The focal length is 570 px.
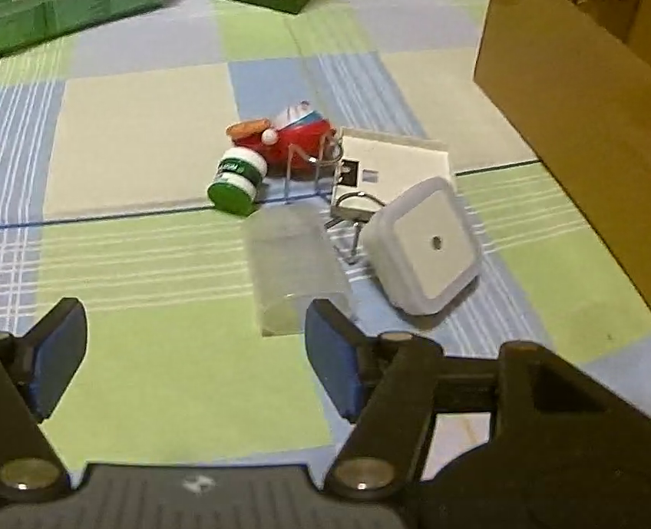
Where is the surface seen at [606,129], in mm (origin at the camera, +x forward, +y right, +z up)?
(358, 199, 83)

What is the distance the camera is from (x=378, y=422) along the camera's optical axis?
0.081 meters

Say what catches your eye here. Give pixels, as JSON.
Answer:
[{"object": "clear case", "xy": [294, 269]}]

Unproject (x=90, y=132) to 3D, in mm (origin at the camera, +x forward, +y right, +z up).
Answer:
(401, -177, 99)

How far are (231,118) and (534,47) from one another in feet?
0.818

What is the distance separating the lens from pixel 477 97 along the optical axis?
1.613 feet

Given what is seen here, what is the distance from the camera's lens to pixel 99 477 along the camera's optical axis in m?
0.061

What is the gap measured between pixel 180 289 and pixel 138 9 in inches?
13.84

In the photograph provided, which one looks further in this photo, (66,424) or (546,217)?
(546,217)

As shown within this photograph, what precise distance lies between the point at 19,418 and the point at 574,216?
41.1 cm

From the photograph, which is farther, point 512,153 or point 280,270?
point 512,153

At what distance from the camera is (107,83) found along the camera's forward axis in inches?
17.39

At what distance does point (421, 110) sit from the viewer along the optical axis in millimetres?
467

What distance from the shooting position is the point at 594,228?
0.396 meters

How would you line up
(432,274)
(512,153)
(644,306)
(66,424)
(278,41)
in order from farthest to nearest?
(278,41) > (512,153) > (644,306) > (432,274) > (66,424)

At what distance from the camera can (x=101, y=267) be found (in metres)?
0.325

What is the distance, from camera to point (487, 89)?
0.488 m

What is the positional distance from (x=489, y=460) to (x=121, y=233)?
12.42 inches
